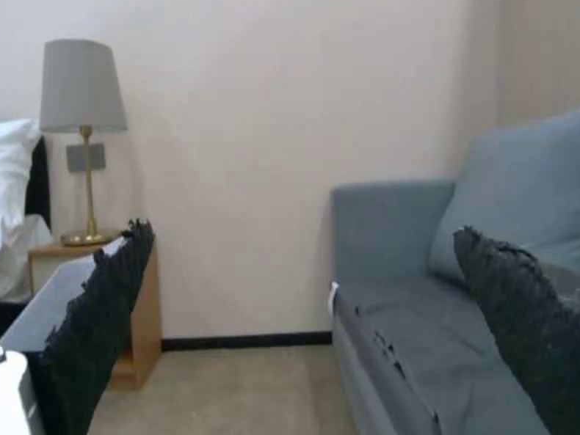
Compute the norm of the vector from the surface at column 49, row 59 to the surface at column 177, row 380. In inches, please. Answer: 41.3 in
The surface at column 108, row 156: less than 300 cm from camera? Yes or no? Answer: yes
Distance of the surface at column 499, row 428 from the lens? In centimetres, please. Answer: 55.8 cm
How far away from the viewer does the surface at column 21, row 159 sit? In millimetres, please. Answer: 1473 mm
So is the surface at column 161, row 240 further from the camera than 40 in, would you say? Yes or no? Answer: yes
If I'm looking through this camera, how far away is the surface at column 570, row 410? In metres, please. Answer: 0.080 m
